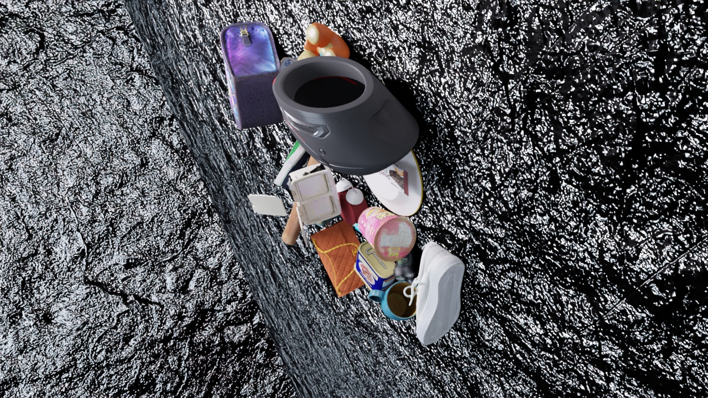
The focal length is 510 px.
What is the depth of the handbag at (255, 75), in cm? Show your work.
Endpoints: (245, 22), (262, 126)
True size ≈ 26.3 cm
Apparent size = √((262 − 245)² + (126 − 22)²) = 105 px
Distance = focal length × true size ÷ apparent size = 510 × 26.3 ÷ 105 = 127.7 cm
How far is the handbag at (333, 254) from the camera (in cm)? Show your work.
Endpoints: (328, 227), (357, 288)
True size ≈ 17.5 cm
Apparent size = √((357 − 328)² + (288 − 227)²) = 68 px
Distance = focal length × true size ÷ apparent size = 510 × 17.5 ÷ 68 = 131.2 cm
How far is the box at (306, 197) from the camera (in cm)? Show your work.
Endpoints: (254, 212), (331, 171)
True size ≈ 19.1 cm
Apparent size = √((331 − 254)² + (212 − 171)²) = 87 px
Distance = focal length × true size ÷ apparent size = 510 × 19.1 ÷ 87 = 112.0 cm
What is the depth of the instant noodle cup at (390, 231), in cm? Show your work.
Endpoints: (358, 229), (416, 229)
True size ≈ 12.1 cm
Apparent size = 416 − 358 = 58 px
Distance = focal length × true size ÷ apparent size = 510 × 12.1 ÷ 58 = 106.4 cm
